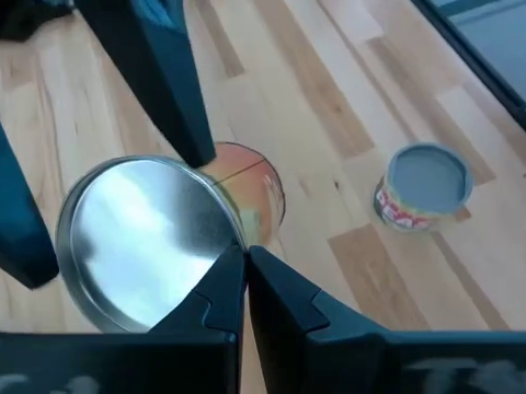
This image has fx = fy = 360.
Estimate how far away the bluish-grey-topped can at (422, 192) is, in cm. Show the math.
Physical size ≈ 7.9 cm
Opposite edges: (401, 230), (447, 149)
Apparent size = √((447 - 401)² + (230 - 149)²) = 93 px
Depth = focal length · physical size / apparent size = 360 · 7.9 / 93 = 30.6 cm
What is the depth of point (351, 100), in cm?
39.9
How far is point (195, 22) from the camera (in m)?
0.48
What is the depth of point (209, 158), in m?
0.09
